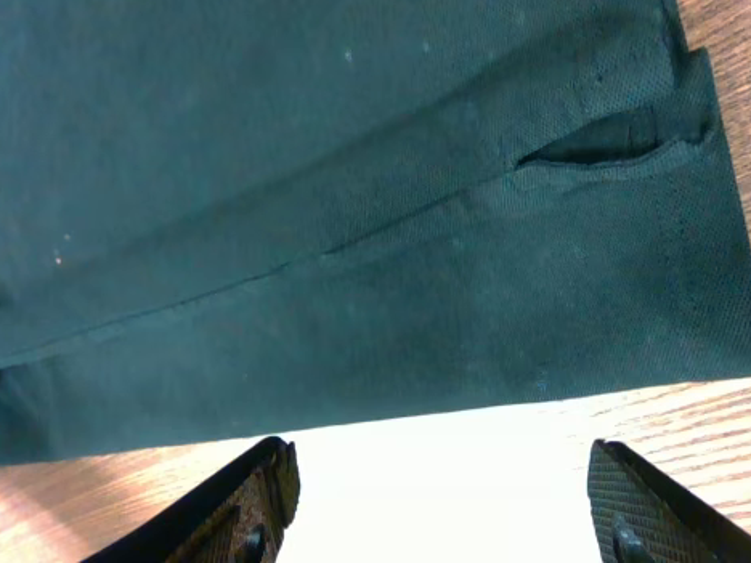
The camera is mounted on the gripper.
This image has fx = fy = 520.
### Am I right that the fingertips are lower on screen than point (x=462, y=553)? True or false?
false

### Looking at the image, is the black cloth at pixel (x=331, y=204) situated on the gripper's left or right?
left

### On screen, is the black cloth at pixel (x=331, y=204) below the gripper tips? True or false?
false

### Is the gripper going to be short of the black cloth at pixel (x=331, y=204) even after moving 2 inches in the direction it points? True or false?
true

